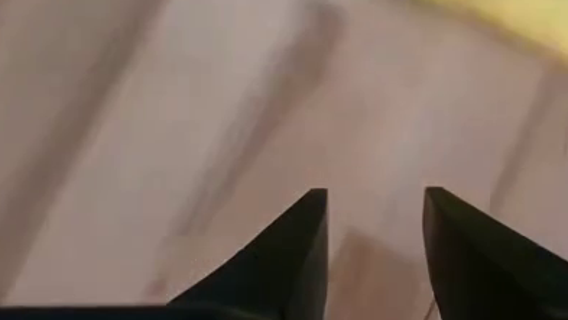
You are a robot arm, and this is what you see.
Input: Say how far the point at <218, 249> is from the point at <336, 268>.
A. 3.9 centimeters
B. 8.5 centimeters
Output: A.
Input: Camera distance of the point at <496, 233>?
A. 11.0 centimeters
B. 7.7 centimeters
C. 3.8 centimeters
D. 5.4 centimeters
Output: B.
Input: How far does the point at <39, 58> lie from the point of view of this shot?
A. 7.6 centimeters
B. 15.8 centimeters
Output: B.
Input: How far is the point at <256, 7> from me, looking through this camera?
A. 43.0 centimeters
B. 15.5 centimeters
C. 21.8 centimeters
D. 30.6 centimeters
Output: B.
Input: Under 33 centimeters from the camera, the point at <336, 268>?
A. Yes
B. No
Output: A.
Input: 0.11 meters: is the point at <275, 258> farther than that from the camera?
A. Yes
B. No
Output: B.
